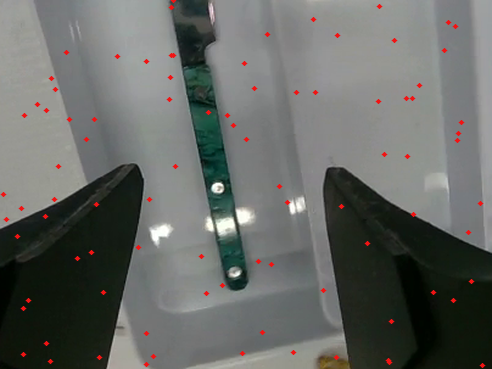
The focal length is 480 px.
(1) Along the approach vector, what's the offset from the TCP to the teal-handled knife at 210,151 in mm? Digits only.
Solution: 46
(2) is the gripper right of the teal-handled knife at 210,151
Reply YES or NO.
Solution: YES
